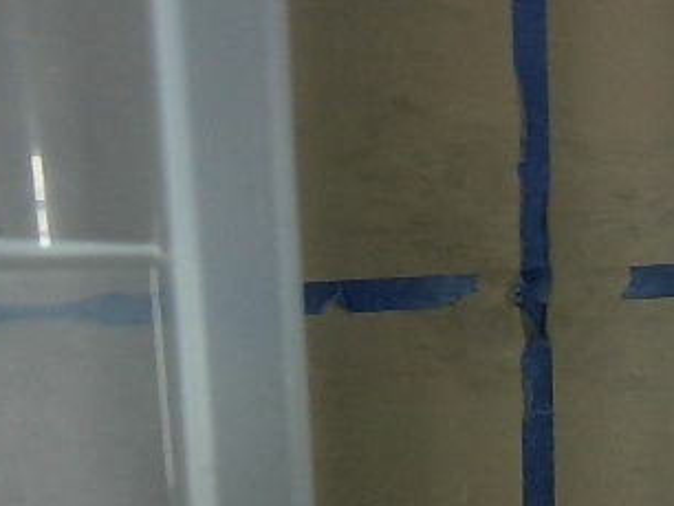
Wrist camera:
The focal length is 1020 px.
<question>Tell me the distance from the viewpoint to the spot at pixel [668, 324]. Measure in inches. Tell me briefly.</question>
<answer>11.9 inches from the camera.</answer>
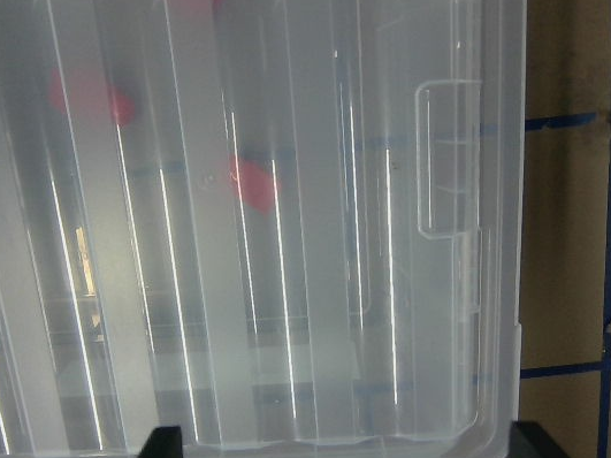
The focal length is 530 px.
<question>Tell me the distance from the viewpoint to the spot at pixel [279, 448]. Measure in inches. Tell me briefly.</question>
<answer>13.0 inches from the camera.</answer>
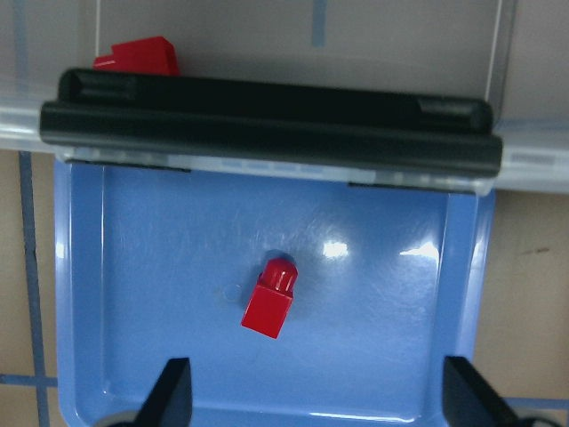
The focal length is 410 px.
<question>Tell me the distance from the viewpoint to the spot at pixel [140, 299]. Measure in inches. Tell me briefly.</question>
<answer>13.9 inches from the camera.</answer>
